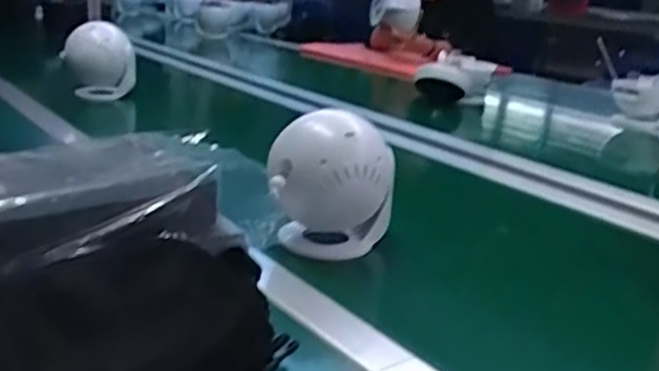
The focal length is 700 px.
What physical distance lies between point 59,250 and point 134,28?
211.8 cm

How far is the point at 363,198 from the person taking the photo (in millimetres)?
637

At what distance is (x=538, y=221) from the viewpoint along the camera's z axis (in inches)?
33.51

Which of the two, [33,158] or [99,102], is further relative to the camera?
[99,102]

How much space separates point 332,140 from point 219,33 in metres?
1.588

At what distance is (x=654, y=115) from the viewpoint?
1253mm

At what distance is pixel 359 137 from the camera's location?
2.034 ft

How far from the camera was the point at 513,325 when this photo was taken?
0.908 metres

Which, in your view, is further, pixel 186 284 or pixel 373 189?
pixel 373 189

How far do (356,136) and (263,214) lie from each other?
11.2 cm

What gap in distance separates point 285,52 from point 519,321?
1.571m

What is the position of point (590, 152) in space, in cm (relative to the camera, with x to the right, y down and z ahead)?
(49.4, -6.3, 132.3)

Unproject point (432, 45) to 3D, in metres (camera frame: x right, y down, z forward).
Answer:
(0.272, -0.369, 1.849)

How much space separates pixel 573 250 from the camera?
2.872ft

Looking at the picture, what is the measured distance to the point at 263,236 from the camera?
55.5 centimetres

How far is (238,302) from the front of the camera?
1.817ft

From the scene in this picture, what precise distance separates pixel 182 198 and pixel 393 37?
1.275 m

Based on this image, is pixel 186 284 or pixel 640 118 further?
pixel 640 118

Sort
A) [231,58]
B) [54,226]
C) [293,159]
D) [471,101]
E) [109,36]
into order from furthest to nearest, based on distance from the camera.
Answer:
[231,58]
[471,101]
[109,36]
[293,159]
[54,226]

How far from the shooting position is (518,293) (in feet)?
2.926

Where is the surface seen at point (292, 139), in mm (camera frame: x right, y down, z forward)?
(-33, -41, 627)

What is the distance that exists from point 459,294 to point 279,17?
5.455ft

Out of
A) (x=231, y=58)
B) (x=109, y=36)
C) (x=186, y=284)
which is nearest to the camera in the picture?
(x=186, y=284)
